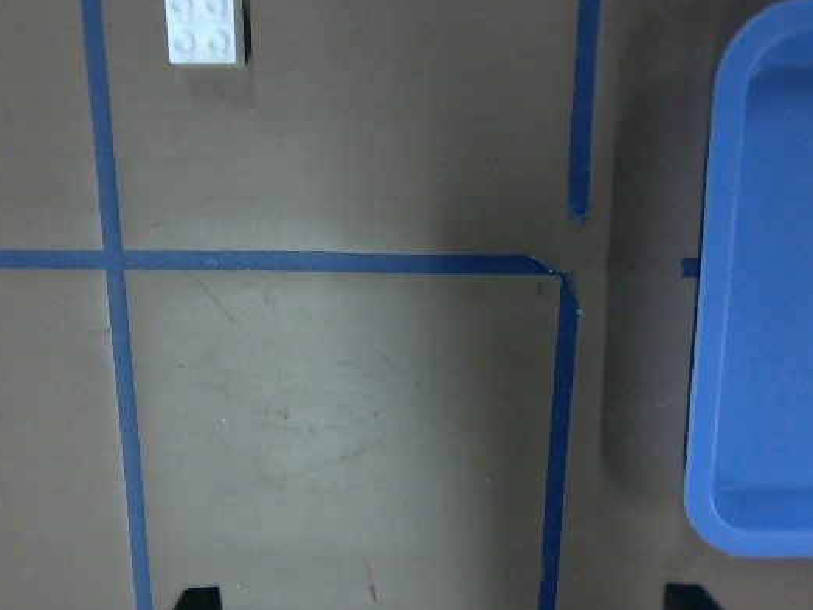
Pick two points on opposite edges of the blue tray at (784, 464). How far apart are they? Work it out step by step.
True span ≈ 26.6 cm
Edge pixels: (784, 3), (784, 554)
Apparent span = 554 - 3 = 551 px
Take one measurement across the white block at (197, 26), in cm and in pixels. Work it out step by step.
True span ≈ 3.5 cm
Edge pixels: (166, 26), (242, 26)
Apparent span = 242 - 166 = 76 px
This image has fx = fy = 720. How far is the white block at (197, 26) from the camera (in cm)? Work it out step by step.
Distance = focal length * true span / apparent span = 720 * 3.5 / 76 = 33.2 cm
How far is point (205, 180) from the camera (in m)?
0.372
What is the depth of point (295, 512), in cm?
41.9
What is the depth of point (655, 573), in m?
0.418
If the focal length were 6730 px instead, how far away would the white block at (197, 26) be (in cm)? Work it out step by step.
Distance = focal length * true span / apparent span = 6730 * 3.5 / 76 = 309.9 cm
